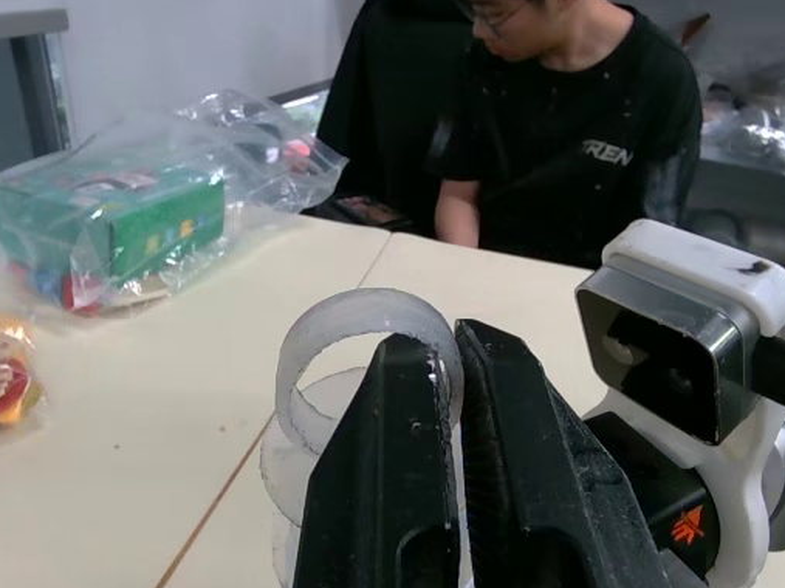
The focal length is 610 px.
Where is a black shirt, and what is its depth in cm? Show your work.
Position in the image: (581, 153)
Edges: (440, 173), (700, 122)
Size in the image = √((700 - 440)² + (173 - 122)²) = 265 px
Actual size ≈ 38.5 cm
Distance from the camera = focal length × actual size / size in the image = 610 × 38.5 / 265 = 88.6 cm
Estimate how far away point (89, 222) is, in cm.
46.8
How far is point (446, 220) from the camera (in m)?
0.98
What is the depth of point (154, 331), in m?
0.50
